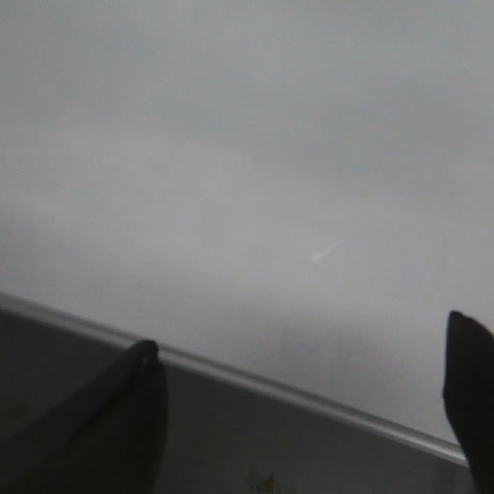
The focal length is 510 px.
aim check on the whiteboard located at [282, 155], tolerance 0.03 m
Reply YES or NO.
YES
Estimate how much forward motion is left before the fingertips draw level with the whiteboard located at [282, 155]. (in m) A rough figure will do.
0.20
